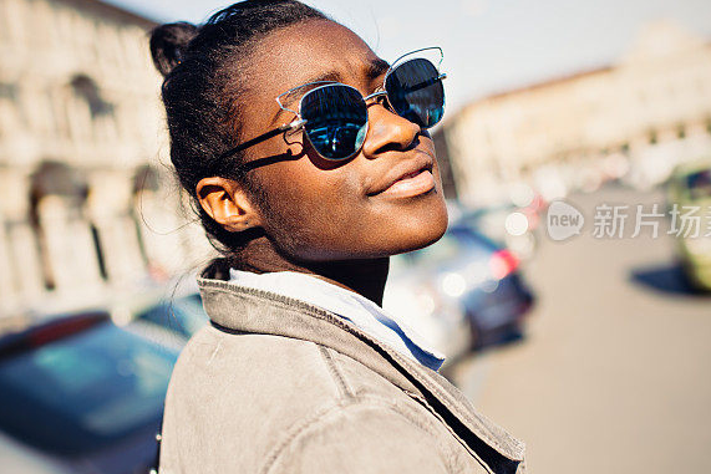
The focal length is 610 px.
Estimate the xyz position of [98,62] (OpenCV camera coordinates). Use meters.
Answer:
(-11.79, -8.01, 27.11)

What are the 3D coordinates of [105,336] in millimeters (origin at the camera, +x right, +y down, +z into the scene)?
(-1324, 526, 3160)

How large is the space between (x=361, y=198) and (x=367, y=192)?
0.07ft

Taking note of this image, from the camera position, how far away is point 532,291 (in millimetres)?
7838

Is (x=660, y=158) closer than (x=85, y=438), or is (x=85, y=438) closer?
(x=85, y=438)

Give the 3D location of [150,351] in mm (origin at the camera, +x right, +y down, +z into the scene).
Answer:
(-1101, 612, 3213)

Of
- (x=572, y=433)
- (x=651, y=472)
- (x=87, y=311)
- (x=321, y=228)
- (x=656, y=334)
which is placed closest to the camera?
(x=321, y=228)

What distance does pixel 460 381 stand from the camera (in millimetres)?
6496

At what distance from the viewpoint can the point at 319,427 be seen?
736mm

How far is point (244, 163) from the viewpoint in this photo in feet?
4.11

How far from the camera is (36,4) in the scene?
2370 centimetres

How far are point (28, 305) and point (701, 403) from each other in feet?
67.2

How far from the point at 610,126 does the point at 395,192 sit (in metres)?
87.8

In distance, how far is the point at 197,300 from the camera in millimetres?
5359

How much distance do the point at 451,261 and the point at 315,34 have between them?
238 inches

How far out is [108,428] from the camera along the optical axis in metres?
2.48

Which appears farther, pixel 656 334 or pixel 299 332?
pixel 656 334

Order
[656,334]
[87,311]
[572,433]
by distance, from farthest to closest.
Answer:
[656,334] > [572,433] > [87,311]

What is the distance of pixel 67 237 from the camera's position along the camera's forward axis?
23658 mm

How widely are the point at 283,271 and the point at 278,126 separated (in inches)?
11.6

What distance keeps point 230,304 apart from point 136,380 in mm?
2104

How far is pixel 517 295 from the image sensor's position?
748 centimetres

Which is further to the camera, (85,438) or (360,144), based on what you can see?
(85,438)
